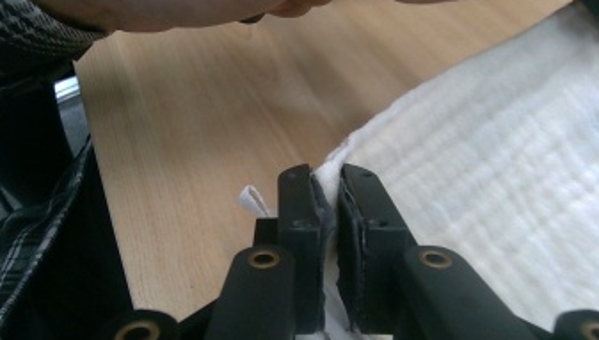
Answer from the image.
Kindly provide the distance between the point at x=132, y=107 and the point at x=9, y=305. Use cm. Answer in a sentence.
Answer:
distance from the point at x=132, y=107 to the point at x=9, y=305 is roughly 12.8 cm
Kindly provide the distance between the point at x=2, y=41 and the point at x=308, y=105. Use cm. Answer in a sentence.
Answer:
distance from the point at x=2, y=41 to the point at x=308, y=105 is roughly 12.6 cm
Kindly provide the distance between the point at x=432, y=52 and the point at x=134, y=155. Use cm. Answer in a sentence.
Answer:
distance from the point at x=432, y=52 to the point at x=134, y=155 is roughly 16.6 cm
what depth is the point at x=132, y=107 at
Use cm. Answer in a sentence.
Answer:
The estimated depth of the point at x=132, y=107 from the camera is 21.0 cm.
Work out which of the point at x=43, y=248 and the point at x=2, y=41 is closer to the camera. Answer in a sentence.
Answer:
Of the point at x=43, y=248 and the point at x=2, y=41, nearest the camera position is the point at x=2, y=41.
